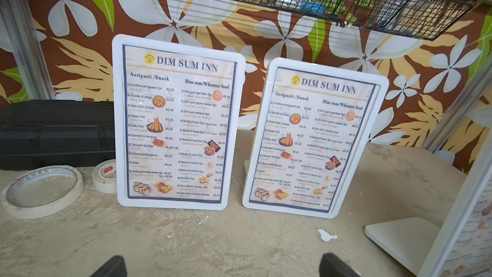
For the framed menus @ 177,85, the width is 0.163 m.
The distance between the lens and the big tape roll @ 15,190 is 0.289 m.
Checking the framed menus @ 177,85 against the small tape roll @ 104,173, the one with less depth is the framed menus.
